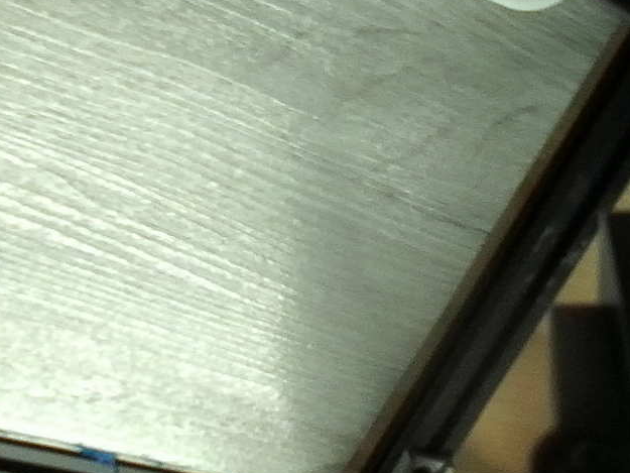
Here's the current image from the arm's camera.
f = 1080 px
Prompt: Estimate the distance from the camera to point (2, 187).
Response: Roughly 34.4 centimeters

Prompt: 90 centimeters — is point (359, 249) closer than that to the camera? (Y/N)
Response: Y

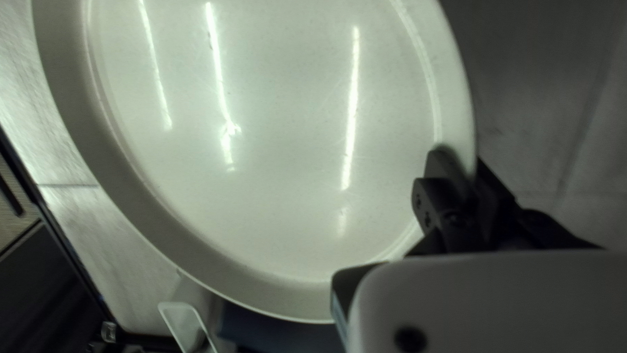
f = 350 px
Prompt: Estimate the distance from the camera to point (275, 280).
Response: Roughly 24.2 centimeters

Prompt: 9.9 centimeters — is point (395, 284) closer than that to the camera? (Y/N)
Response: Y

